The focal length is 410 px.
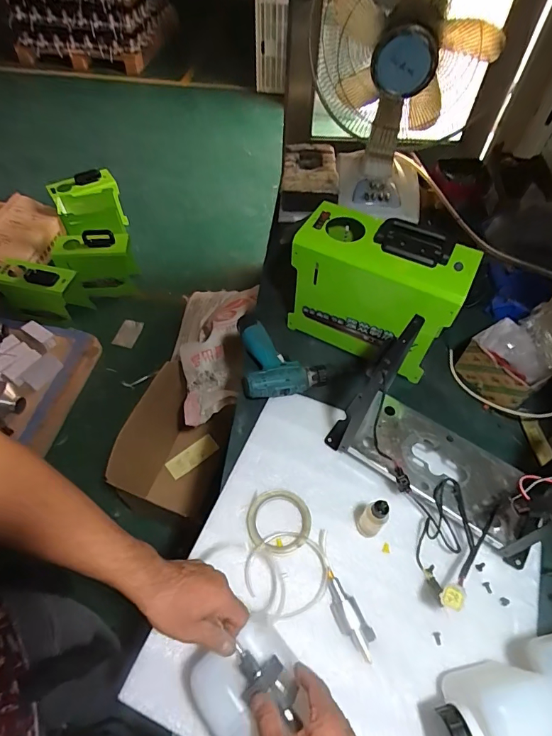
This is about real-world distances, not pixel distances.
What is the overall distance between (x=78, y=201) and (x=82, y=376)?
0.777 meters

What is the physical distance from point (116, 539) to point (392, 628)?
42.9cm

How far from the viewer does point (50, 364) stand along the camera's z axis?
1484 millimetres

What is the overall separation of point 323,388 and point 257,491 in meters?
0.252

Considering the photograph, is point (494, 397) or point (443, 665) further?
point (494, 397)

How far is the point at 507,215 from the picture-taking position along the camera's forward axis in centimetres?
106.9

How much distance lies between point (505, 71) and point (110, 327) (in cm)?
179.9

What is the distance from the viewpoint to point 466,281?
67.5cm

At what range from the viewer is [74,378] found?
155.8 cm

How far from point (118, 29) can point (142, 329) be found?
1694 mm

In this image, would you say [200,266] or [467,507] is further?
[200,266]

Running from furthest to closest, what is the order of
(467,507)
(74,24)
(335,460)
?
(74,24), (335,460), (467,507)

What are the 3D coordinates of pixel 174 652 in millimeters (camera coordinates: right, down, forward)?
(-140, 391, 565)

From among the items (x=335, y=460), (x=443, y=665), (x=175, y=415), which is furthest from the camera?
(x=175, y=415)

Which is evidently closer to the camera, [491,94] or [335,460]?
[335,460]

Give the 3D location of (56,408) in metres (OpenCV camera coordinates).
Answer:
(-0.837, 0.153, 1.570)

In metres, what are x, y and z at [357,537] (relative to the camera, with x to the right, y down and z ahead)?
(0.132, 0.276, 0.671)

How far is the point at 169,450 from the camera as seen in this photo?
1478 mm

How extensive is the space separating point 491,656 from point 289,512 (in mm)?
336

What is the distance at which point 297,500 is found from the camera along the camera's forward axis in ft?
2.240

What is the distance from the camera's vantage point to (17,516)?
1.183 feet

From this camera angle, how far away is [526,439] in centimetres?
78.9

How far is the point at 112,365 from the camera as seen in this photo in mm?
1656
